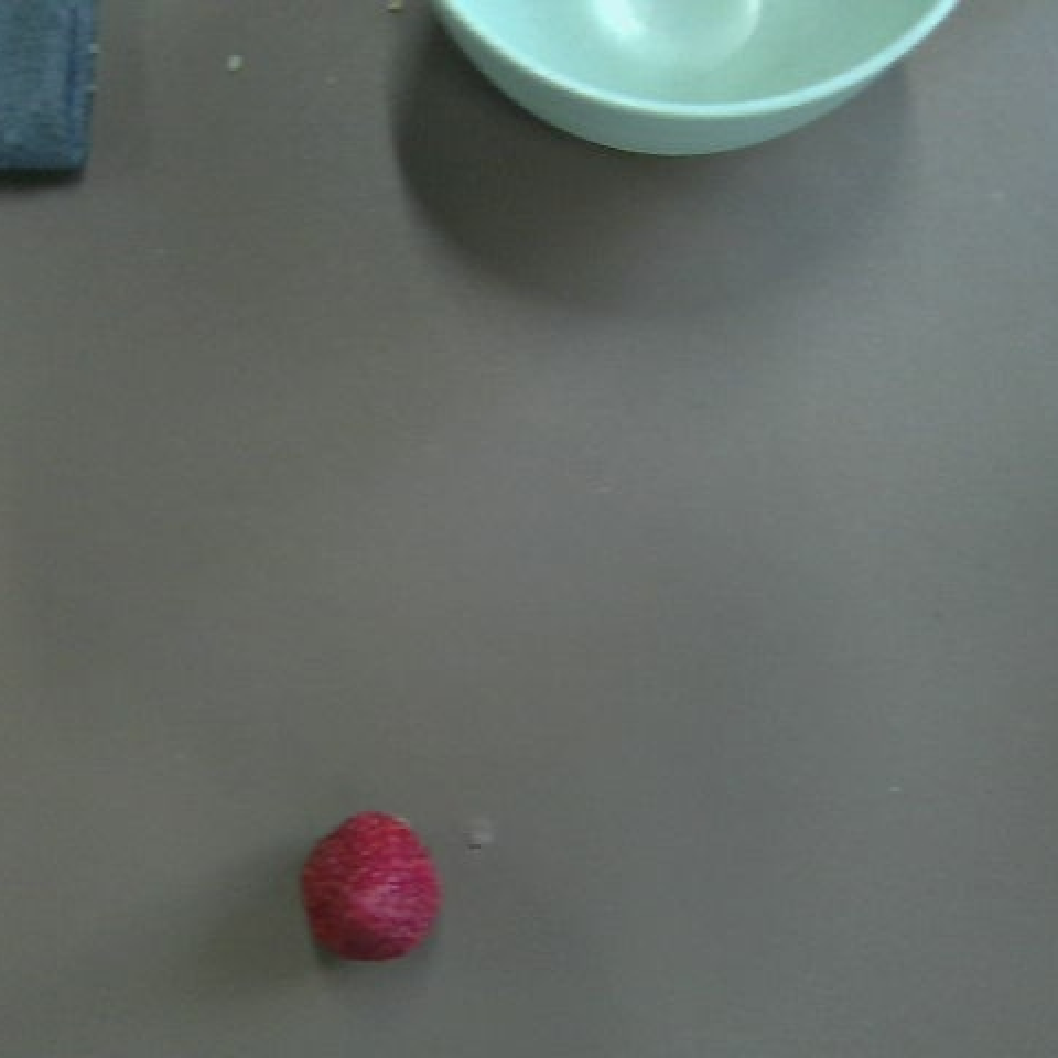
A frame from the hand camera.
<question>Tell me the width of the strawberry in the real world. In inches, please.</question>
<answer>1.2 in</answer>
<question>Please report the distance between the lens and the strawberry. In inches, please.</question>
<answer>8.6 in</answer>
